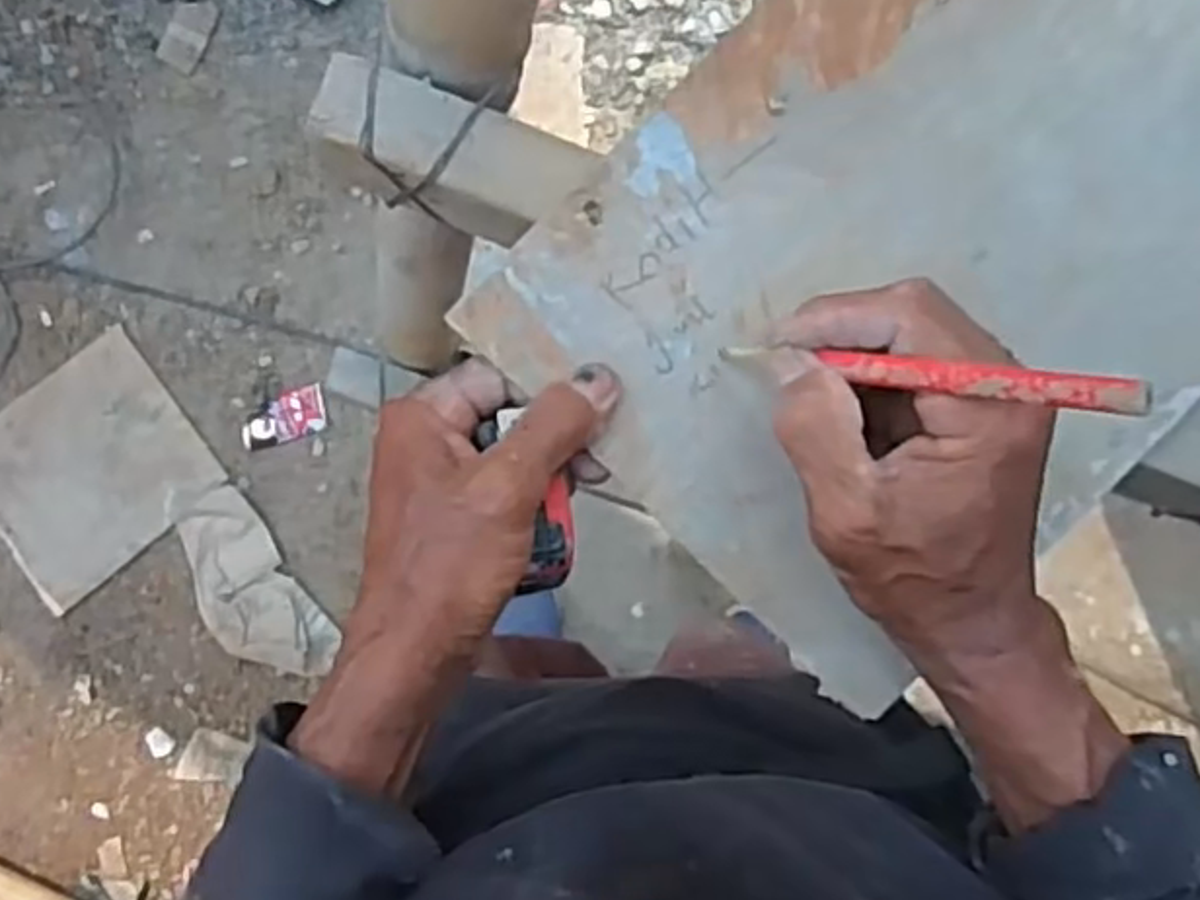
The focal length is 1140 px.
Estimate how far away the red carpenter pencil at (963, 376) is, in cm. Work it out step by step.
Opposite edges: (724, 354), (1151, 401)
Actual size across the line of sight ≈ 14.6 cm
Size in pixels = √((1151 − 724)² + (401 − 354)²) = 430 px
Depth = focal length × actual size ÷ size in pixels = 1140 × 14.6 ÷ 430 = 38.7 cm
